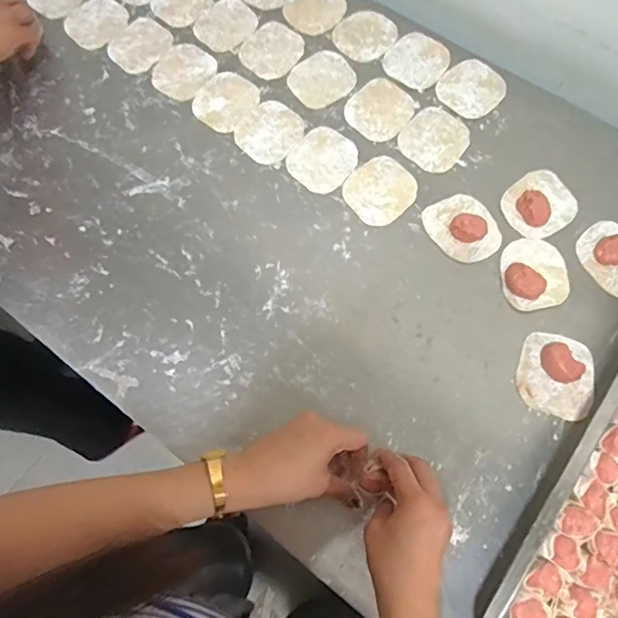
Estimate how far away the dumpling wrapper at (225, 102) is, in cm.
63.6
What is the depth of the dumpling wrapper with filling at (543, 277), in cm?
54.1
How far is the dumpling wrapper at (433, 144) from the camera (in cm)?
60.4
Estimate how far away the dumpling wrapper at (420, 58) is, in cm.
64.5
